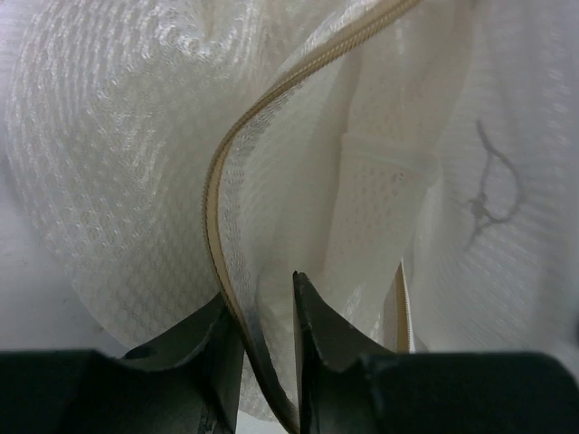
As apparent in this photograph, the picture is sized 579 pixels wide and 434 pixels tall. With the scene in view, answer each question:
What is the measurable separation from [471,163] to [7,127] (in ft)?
0.588

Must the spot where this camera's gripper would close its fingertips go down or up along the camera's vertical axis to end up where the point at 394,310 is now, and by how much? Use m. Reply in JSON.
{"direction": "down", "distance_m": 0.021}

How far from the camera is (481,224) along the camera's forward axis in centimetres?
16.9

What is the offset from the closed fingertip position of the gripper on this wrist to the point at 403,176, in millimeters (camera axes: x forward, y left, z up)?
(10, -57, 44)

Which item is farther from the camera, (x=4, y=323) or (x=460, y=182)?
(x=460, y=182)

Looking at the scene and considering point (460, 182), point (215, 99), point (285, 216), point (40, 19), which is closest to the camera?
point (40, 19)

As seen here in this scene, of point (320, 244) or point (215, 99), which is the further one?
point (320, 244)

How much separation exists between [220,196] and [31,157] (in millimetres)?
58

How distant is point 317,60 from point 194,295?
0.339 feet

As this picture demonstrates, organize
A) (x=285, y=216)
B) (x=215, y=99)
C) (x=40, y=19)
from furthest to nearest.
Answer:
(x=285, y=216) > (x=215, y=99) > (x=40, y=19)

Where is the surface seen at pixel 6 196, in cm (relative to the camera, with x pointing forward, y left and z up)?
(10.3, 8.5, 0.7)

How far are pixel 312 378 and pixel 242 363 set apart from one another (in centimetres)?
6.2

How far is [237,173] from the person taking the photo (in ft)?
0.433

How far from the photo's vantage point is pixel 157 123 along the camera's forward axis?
118 mm

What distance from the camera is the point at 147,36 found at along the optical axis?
10.9 cm

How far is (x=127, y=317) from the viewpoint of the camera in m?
0.128

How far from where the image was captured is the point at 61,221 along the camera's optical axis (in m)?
0.109

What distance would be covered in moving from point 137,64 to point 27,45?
28mm

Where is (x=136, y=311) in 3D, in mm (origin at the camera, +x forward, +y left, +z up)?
(130, 59, -34)

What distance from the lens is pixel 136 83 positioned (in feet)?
0.364

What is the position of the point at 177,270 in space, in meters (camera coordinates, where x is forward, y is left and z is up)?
(0.135, 0.045, -0.020)

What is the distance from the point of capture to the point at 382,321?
6.86 inches

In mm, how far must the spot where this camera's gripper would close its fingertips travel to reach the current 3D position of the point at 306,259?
15

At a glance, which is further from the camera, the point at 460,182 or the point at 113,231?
the point at 460,182

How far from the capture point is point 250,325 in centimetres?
11.8

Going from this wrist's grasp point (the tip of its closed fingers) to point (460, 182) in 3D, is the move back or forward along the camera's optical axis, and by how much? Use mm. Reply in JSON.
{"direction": "forward", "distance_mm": 21}

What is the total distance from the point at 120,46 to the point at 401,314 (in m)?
0.164
